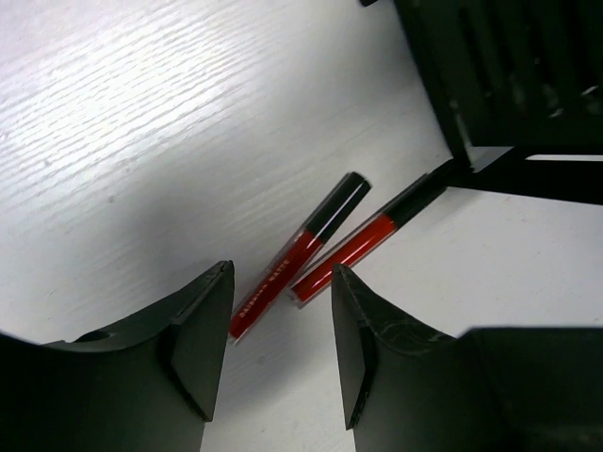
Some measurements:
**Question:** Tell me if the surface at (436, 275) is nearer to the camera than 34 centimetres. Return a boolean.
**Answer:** true

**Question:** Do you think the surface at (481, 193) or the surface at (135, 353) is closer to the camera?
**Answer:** the surface at (135, 353)

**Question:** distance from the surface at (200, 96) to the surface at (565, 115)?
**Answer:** 14.4 centimetres

